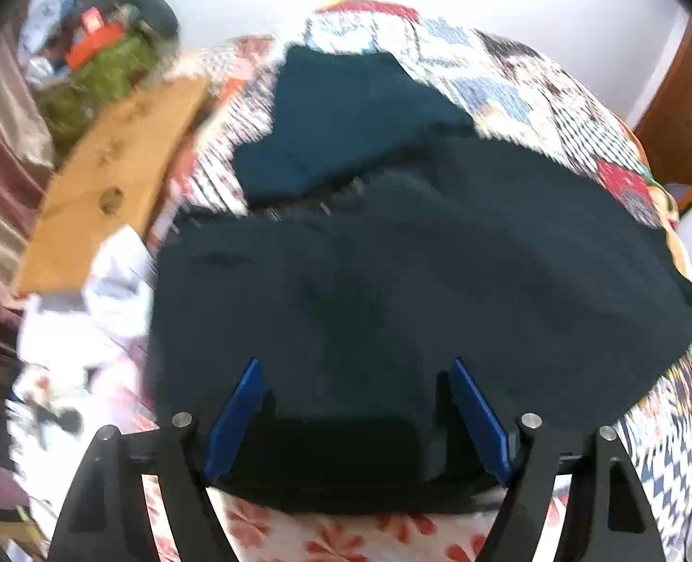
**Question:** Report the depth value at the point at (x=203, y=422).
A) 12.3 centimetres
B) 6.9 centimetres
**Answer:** B) 6.9 centimetres

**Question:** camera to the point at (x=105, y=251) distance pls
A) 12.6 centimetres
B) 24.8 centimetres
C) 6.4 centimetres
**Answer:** B) 24.8 centimetres

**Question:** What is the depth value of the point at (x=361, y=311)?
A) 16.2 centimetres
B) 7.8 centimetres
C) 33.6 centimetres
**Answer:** A) 16.2 centimetres

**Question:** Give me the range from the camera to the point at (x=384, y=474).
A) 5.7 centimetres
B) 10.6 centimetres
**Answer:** B) 10.6 centimetres

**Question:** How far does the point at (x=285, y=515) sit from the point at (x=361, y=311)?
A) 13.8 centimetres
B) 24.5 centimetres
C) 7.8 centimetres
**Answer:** A) 13.8 centimetres

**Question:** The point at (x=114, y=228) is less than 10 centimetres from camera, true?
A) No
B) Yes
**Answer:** A) No

